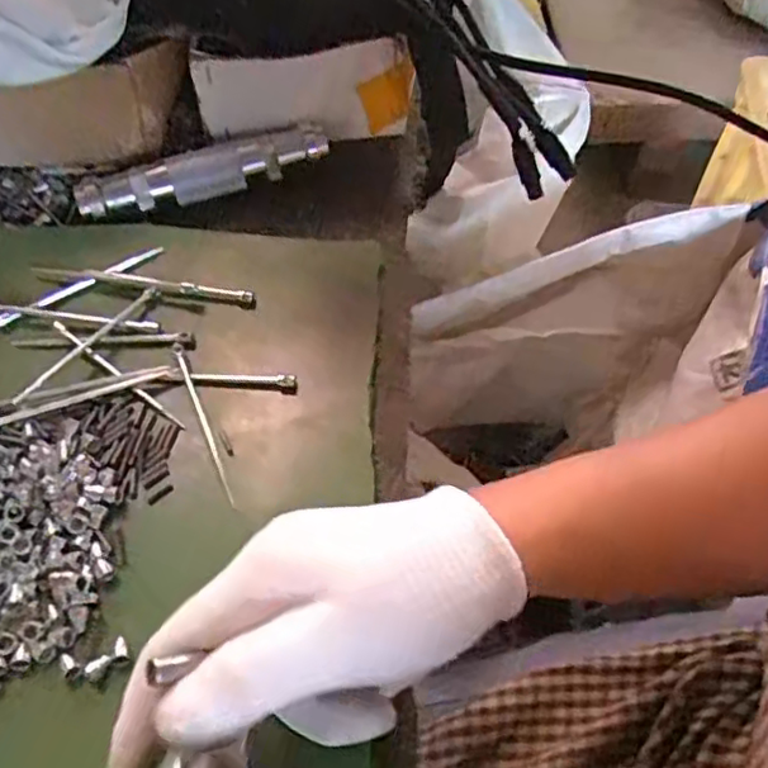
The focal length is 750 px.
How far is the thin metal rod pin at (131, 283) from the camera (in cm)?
38.6
